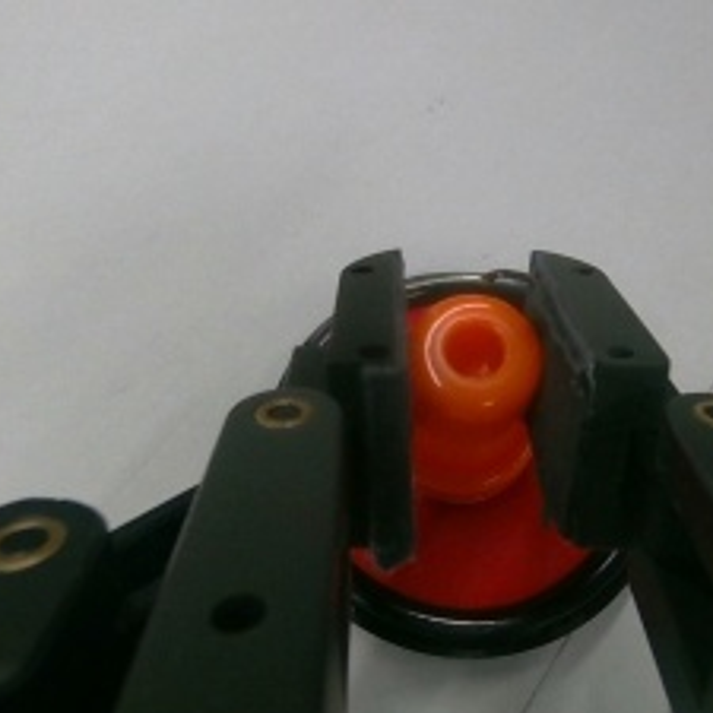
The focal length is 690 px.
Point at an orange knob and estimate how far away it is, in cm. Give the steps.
Position in the image: (470, 337)
Edge pixels: (475, 296), (475, 499)
Span in the image = 499 - 296 = 203 px
Real span ≈ 3.0 cm
Depth = focal length * real span / span in the image = 690 * 3.0 / 203 = 10.2 cm
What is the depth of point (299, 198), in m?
0.15
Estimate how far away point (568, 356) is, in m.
0.09
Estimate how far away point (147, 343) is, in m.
0.14
